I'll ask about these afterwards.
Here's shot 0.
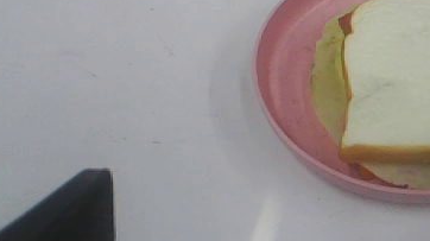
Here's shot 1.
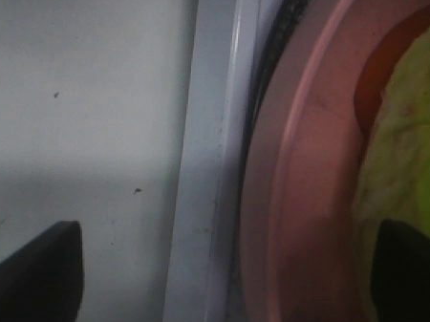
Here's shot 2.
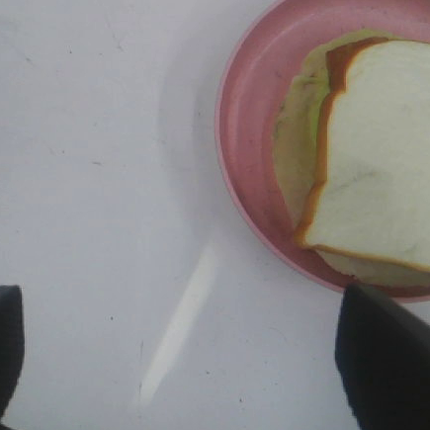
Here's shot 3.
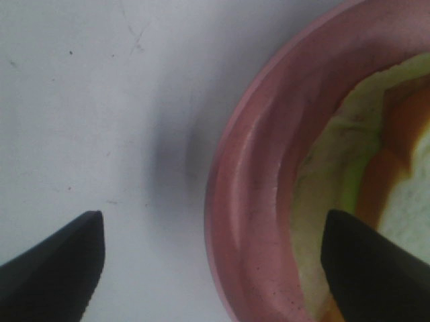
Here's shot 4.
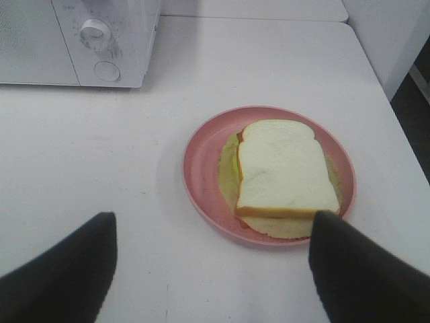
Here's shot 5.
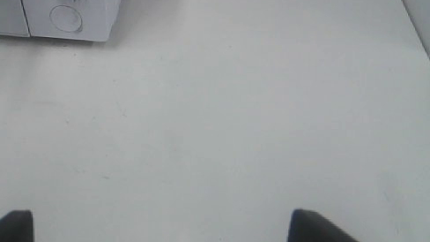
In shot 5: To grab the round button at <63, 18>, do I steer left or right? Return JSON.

{"value": "left"}

